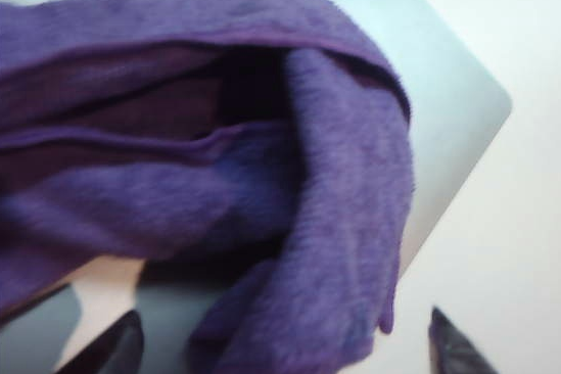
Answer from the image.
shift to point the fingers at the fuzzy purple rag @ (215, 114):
left 3.1 centimeters; up 1.0 centimeters
